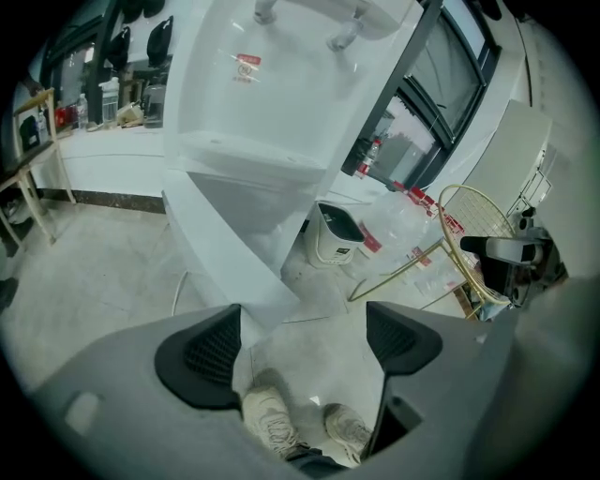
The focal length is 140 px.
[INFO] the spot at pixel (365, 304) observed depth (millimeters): 606
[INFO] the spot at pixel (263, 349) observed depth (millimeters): 358
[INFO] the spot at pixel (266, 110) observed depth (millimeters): 167
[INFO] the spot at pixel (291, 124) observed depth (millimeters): 190
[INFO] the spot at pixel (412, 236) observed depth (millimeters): 483
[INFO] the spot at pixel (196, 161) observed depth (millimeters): 169
